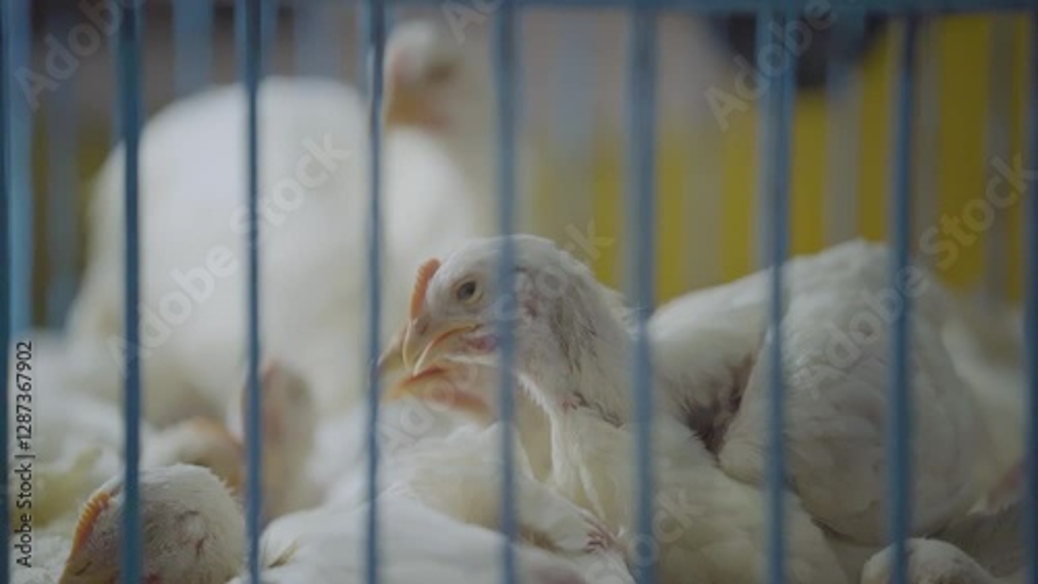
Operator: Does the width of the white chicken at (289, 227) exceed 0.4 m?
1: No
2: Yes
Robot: 1
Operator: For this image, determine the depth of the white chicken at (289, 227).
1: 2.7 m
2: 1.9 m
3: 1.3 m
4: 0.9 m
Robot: 3
